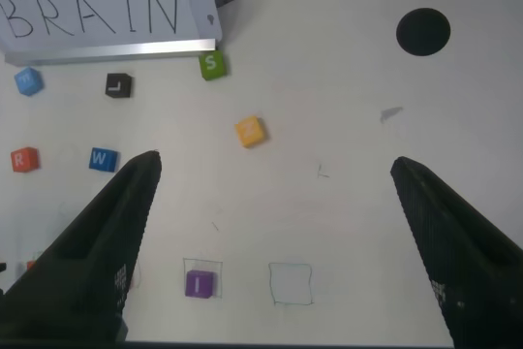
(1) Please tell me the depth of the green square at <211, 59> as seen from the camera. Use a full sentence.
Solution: The camera is separated from the green square at <211, 59> by 399mm.
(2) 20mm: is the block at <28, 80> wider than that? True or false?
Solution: True.
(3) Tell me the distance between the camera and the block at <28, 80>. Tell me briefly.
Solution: From the lens, the block at <28, 80> is about 453mm away.
